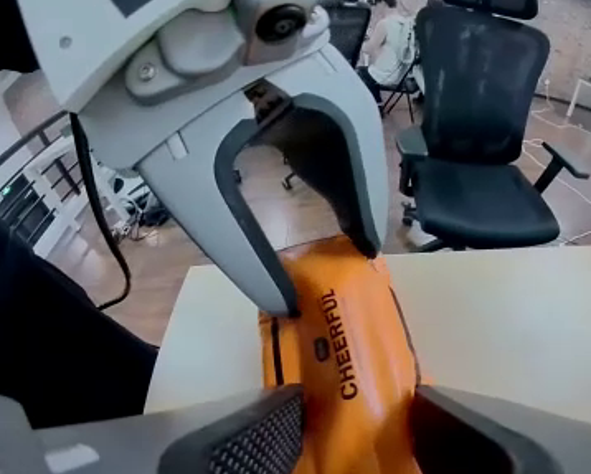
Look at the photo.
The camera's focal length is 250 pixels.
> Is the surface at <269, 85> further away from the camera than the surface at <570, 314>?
no
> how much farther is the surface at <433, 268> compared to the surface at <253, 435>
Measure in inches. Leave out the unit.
6
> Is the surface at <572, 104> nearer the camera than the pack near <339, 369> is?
no
